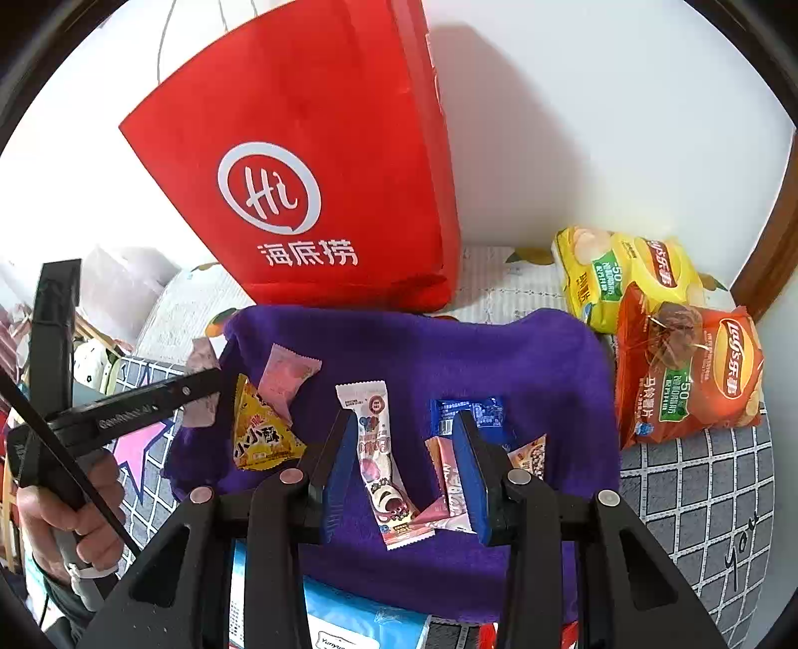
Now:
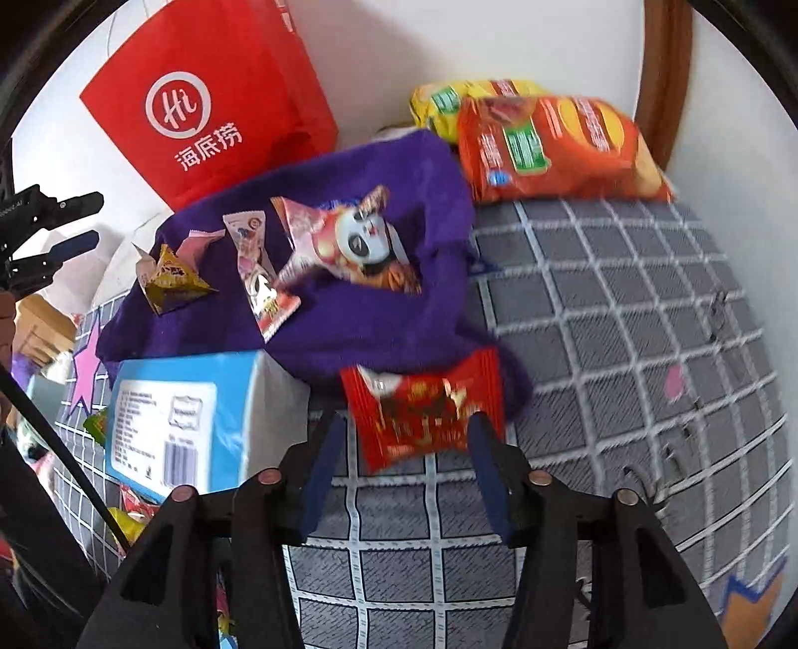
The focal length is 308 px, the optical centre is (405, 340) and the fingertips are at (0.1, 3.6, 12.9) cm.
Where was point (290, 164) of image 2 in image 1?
[421, 318]
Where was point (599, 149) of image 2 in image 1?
[728, 392]
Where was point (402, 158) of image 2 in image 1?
[557, 357]
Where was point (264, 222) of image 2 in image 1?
[387, 403]
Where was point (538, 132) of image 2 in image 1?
[691, 376]
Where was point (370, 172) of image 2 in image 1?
[518, 364]
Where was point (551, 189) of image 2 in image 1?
[676, 434]
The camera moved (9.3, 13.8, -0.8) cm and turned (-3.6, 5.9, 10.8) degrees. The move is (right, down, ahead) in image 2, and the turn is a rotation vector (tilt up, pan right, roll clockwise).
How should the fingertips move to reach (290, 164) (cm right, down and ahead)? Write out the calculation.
Match in image 1: (421, 318)
Lens distortion: too large to triangulate
Estimated depth ~ 24.9 cm
Right of the camera ~ -11.2 cm
Down from the camera ~ -17.0 cm
From the fingertips = (right, down, depth) - fingertips = (-11.2, -17.0, 24.9) - (0.1, 3.6, 12.9) = (-11.3, -20.6, 12.0) cm
Between the fingers? no
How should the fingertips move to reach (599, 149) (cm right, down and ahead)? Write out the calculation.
Match in image 1: (728, 392)
Lens distortion: too large to triangulate
Estimated depth ~ 17.4 cm
Right of the camera ~ 15.6 cm
Down from the camera ~ -15.3 cm
From the fingertips = (right, down, depth) - fingertips = (15.6, -15.3, 17.4) - (0.1, 3.6, 12.9) = (15.5, -18.9, 4.5) cm
Between the fingers? no
